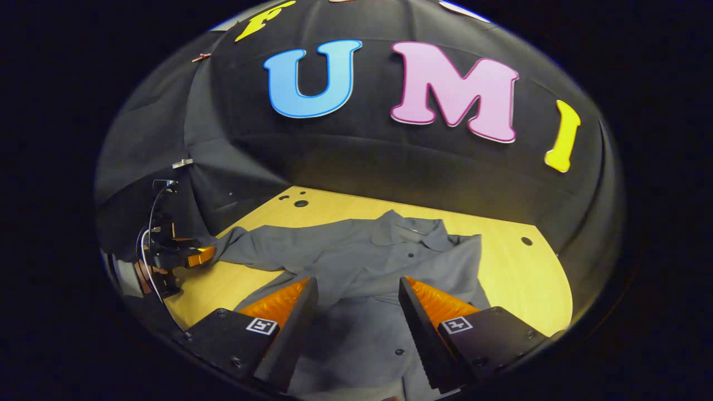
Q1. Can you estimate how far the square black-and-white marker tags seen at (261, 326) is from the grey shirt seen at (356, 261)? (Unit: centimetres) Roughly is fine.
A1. Looks like 34 cm.

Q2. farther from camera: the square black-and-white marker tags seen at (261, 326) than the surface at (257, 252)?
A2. no

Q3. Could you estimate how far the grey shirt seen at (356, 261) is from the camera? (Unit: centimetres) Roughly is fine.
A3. 39 cm from the camera.

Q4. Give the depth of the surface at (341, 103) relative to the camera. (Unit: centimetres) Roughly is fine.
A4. 43 cm.

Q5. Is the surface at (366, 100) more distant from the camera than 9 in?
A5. yes

